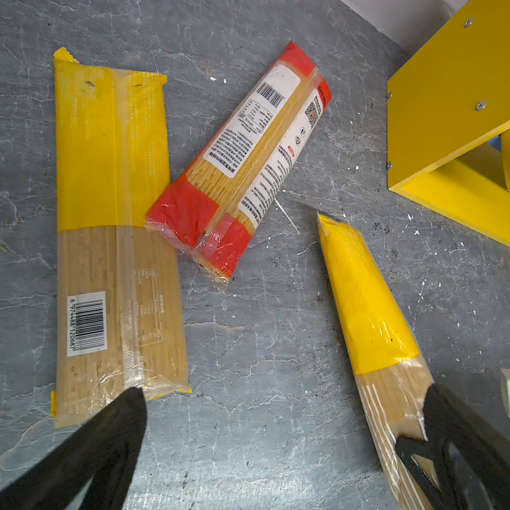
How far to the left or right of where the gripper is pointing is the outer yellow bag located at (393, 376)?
Best guess: 105 mm right.
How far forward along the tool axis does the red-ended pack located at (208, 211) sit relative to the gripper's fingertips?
About 185 mm along the axis.
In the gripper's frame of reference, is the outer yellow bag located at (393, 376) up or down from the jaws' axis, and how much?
Shift 144 mm down.
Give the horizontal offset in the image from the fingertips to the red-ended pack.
Close to 68 mm left.
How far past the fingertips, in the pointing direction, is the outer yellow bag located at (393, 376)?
129 mm forward.
